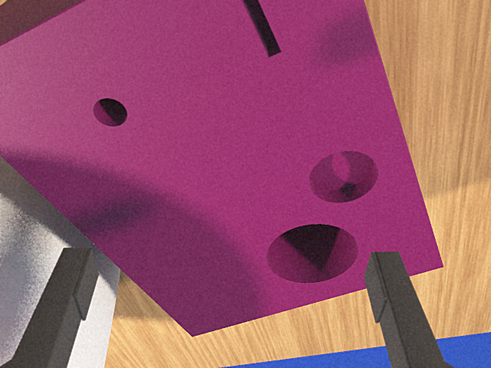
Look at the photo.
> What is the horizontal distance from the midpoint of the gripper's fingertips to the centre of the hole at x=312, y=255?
about 8.1 cm
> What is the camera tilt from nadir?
about 42 degrees
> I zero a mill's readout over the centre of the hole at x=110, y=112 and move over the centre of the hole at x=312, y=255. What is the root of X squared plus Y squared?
about 11.7 cm
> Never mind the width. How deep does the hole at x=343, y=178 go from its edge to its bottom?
about 0.8 cm
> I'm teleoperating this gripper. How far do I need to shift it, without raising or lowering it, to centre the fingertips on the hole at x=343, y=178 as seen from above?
about 5.1 cm
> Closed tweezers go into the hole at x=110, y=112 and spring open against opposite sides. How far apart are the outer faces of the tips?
about 1.2 cm
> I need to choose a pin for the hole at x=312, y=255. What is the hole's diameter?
about 4.5 cm
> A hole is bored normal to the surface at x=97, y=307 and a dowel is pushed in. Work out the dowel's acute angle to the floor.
about 1 degree
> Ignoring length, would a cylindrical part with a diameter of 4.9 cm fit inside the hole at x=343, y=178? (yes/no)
no
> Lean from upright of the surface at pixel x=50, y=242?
about 2 degrees
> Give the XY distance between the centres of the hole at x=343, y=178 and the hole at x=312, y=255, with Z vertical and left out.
about 5.1 cm
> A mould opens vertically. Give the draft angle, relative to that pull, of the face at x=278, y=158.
about 90 degrees
